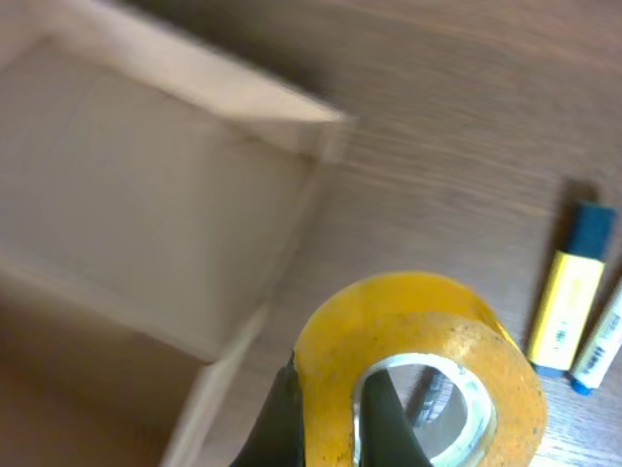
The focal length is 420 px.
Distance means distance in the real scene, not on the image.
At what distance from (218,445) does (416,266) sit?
19.9 cm

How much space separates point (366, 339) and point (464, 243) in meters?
0.21

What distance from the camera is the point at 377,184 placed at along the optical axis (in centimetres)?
27.4

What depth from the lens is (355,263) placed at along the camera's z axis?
0.28m

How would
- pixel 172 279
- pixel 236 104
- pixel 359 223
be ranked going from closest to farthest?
pixel 172 279
pixel 236 104
pixel 359 223

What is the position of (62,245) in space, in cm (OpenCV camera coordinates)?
(-12.0, 0.6, 20.9)

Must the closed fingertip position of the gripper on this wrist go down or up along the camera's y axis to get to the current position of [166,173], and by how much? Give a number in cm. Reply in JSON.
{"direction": "up", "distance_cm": 6.8}

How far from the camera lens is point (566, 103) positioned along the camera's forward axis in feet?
0.82

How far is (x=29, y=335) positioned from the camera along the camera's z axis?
0.32 meters

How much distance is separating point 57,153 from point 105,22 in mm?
77

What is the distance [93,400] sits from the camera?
0.32 m

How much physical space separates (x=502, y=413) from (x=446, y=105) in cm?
21.3

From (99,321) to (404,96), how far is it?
0.27m

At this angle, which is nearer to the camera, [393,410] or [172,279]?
[393,410]

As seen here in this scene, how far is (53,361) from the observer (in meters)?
0.32

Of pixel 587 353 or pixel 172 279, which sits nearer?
pixel 172 279

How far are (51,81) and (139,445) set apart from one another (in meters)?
0.26

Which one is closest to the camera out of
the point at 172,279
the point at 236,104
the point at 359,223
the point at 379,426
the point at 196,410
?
the point at 379,426

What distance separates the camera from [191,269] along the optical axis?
22.0cm

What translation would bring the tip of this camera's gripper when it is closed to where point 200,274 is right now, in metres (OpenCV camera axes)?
(-0.062, -0.014, 0.125)

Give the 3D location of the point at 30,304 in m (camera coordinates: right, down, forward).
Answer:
(-0.204, 0.051, 0.317)

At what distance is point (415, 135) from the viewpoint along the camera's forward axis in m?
0.27

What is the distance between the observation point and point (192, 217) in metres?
0.23

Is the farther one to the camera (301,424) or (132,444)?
(132,444)

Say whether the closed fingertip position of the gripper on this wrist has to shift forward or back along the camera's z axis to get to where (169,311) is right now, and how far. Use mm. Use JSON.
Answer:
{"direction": "forward", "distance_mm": 111}

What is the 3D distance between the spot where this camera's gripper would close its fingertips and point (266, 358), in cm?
21.8

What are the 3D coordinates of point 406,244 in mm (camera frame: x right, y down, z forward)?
(64, 7, 277)
